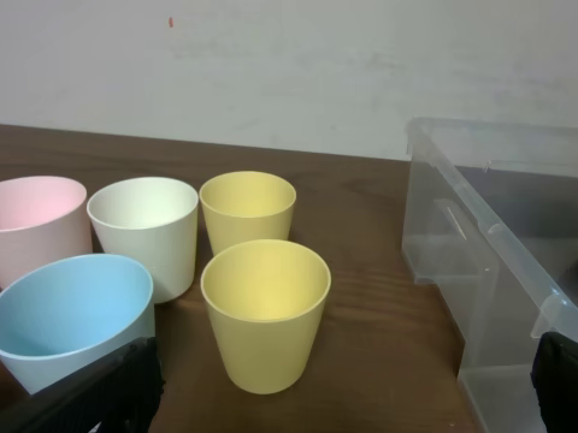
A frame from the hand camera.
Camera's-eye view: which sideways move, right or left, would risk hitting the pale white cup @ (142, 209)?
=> left
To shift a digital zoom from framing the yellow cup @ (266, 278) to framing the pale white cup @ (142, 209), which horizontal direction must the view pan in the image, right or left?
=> left
